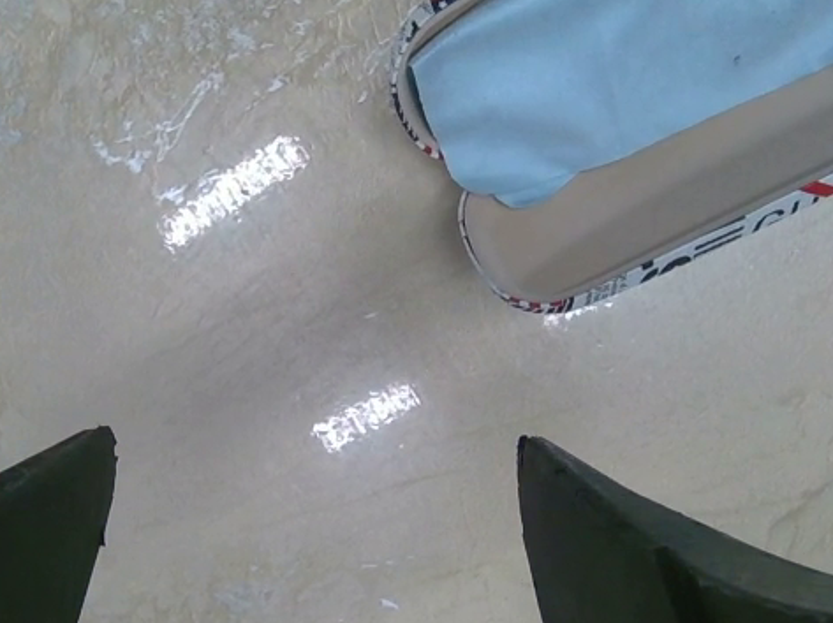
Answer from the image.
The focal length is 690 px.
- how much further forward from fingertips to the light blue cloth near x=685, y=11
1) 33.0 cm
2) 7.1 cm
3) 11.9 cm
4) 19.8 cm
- 3)
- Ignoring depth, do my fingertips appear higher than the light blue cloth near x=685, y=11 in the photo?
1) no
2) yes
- 1)
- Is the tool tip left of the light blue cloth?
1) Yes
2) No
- 1)
